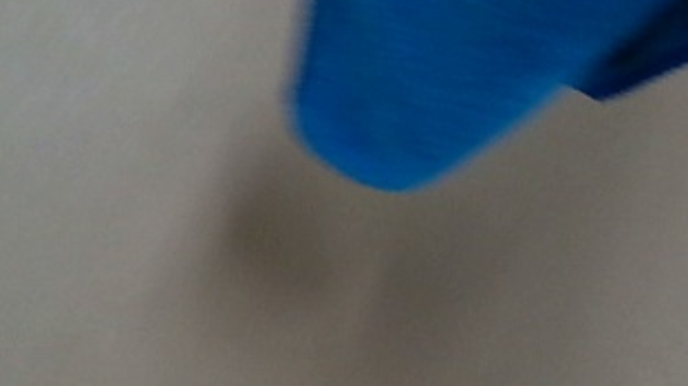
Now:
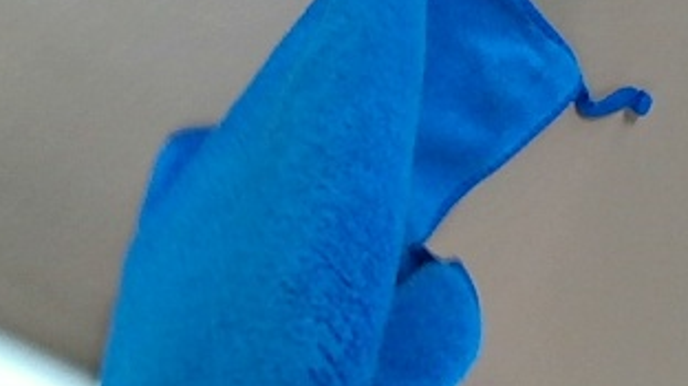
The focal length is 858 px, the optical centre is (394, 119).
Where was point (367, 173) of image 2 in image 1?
moved
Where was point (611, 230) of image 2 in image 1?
out of view
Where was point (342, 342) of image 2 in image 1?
moved
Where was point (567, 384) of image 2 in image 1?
out of view
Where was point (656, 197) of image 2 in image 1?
out of view
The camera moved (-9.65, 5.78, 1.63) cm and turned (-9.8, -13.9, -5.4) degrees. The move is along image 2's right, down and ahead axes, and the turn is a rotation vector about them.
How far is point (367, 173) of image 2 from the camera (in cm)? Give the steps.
In image 1: it moved, so can't triangulate
Depth ≈ 15.0 cm
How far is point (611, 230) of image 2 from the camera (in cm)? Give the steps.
In image 1: out of view, so can't triangulate
Depth ≈ 35.9 cm
